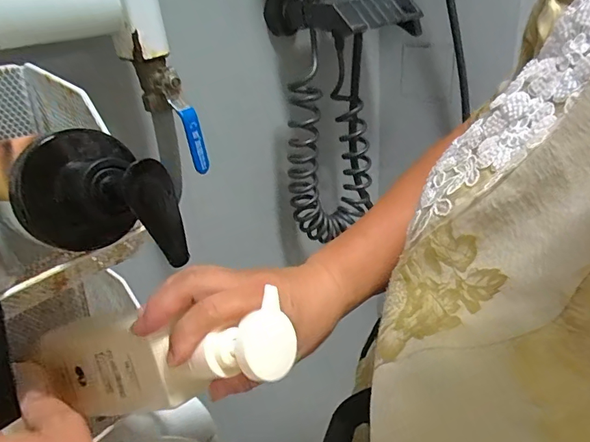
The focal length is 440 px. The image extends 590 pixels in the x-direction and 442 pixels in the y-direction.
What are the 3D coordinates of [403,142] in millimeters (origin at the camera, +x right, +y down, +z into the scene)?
(232, -168, 928)

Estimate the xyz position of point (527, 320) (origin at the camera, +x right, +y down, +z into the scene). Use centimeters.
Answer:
(9.0, 3.8, 16.7)

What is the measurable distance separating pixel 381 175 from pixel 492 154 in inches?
29.56

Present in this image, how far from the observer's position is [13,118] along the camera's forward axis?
1.149 ft

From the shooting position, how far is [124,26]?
1.262ft

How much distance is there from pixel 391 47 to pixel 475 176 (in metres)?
0.649

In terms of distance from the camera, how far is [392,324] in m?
0.220

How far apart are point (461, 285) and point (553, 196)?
0.058 meters

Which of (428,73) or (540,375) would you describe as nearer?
(540,375)

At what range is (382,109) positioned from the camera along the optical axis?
884 mm

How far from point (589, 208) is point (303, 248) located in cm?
63.2

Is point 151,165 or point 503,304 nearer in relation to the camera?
point 503,304

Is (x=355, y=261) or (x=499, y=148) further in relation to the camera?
(x=355, y=261)

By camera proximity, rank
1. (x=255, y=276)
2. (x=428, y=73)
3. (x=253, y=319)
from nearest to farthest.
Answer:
(x=253, y=319), (x=255, y=276), (x=428, y=73)

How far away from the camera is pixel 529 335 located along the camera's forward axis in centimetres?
16.3

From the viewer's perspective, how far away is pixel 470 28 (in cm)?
71.4

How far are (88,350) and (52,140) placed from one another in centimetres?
18.3

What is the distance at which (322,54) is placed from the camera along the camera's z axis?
598mm

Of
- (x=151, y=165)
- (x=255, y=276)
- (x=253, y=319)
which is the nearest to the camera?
(x=151, y=165)

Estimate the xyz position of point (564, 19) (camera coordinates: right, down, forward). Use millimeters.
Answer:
(139, -105, 216)

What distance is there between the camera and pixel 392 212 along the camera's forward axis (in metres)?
0.371

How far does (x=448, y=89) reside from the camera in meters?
0.875

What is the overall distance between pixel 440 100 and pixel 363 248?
0.651 meters
